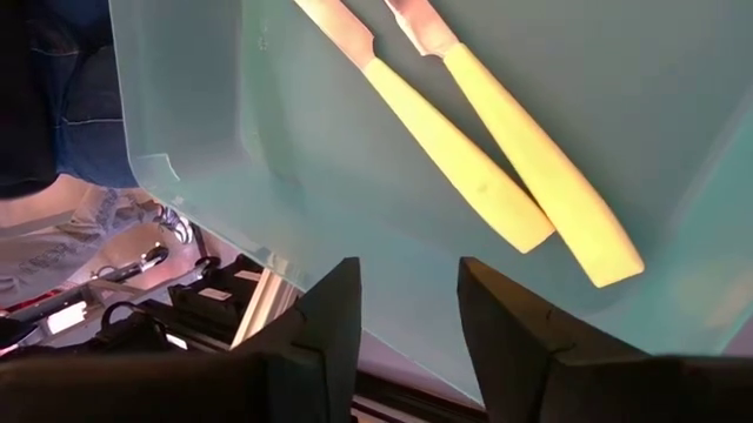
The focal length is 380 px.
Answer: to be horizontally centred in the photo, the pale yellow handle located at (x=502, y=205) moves left.
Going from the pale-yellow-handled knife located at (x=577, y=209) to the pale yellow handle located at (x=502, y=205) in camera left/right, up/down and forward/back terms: 2.3 centimeters left, 0.2 centimeters up and 1.8 centimeters forward.
